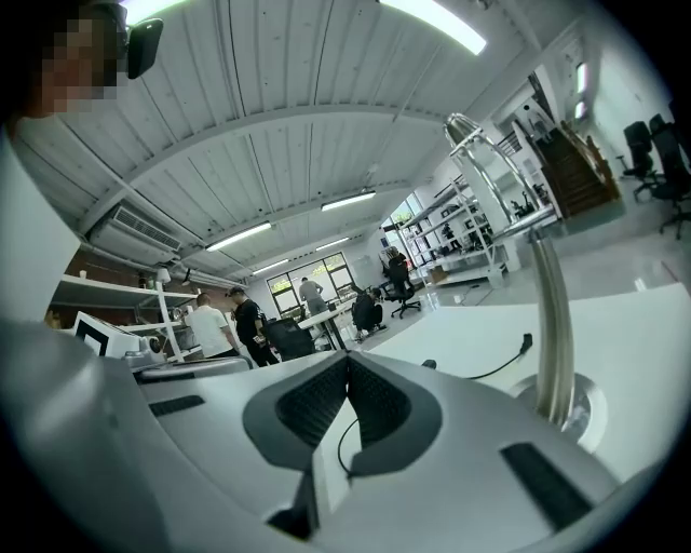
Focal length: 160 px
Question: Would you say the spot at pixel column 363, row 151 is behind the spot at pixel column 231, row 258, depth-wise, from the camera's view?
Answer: Nope

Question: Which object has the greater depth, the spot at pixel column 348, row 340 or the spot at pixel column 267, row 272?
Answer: spot at pixel column 267, row 272

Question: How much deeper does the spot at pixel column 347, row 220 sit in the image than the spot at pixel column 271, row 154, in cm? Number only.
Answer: 303

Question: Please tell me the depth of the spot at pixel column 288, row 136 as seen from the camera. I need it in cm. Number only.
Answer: 151

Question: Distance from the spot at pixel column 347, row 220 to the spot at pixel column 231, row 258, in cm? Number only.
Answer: 336

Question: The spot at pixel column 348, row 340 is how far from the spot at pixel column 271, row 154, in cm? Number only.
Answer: 323

